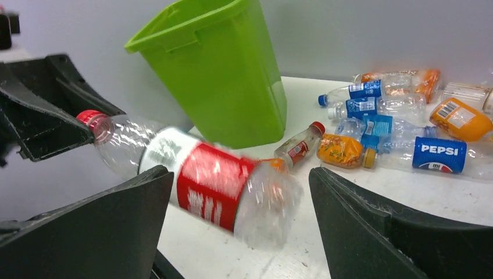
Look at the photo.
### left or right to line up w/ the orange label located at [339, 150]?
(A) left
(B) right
B

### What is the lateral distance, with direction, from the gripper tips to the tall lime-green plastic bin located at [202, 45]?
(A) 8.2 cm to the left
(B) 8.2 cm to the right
A

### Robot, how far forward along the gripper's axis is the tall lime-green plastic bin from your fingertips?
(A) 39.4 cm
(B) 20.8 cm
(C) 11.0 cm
A

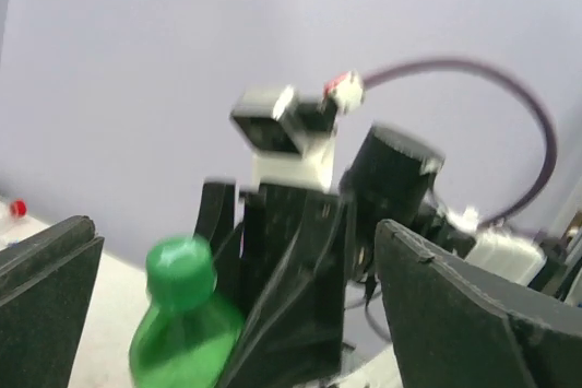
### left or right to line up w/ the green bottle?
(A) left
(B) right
A

